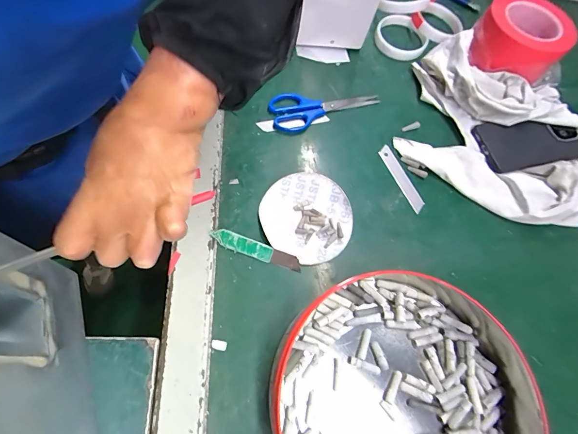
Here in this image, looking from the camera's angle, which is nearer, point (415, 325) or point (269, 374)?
point (269, 374)

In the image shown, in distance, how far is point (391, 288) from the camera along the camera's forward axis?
16.42 inches

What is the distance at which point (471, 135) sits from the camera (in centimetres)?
52.1

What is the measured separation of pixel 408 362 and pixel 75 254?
0.352 metres

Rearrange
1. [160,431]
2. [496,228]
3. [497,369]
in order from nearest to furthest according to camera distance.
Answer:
[160,431]
[497,369]
[496,228]

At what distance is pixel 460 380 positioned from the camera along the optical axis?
38.8 cm

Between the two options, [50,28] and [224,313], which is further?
[224,313]

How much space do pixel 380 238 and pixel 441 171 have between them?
5.33 inches

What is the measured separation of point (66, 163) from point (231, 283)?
22.7cm

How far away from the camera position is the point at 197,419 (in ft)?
1.109

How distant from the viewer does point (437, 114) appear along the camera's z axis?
540 millimetres

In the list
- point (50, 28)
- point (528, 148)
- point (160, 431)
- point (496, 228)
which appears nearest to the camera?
point (50, 28)

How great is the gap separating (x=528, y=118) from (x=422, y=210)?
227 mm

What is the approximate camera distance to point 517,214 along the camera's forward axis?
0.471m

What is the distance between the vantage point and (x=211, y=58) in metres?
0.238

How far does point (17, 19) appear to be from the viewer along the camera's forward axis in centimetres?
17.7

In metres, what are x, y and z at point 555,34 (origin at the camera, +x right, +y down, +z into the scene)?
(0.393, -0.270, 0.545)

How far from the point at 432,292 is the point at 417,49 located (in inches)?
15.46

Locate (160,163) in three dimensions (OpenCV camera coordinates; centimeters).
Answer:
(-8.8, -3.6, 22.9)

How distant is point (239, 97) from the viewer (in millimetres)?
266

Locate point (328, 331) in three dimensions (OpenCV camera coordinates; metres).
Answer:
(0.042, 0.126, 0.386)

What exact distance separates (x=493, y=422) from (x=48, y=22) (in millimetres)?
509

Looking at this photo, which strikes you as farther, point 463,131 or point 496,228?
point 463,131
